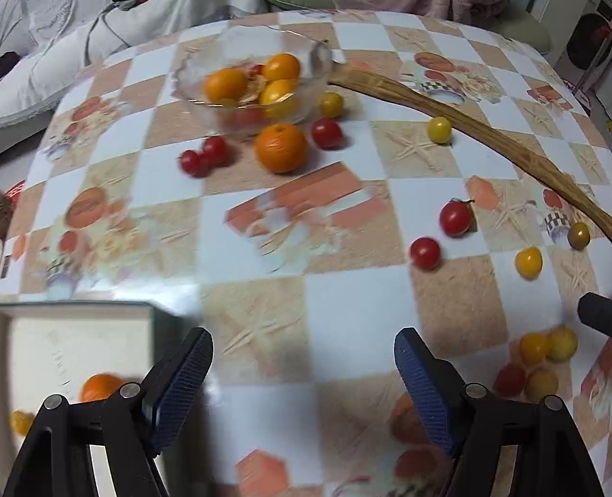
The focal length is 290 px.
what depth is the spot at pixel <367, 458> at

Approximately 13.2 centimetres.

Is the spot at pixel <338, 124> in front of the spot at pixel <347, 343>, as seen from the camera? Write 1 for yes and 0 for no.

0

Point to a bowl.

<253, 77>

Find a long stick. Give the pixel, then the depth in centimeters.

<490, 134>, 21.2 centimetres

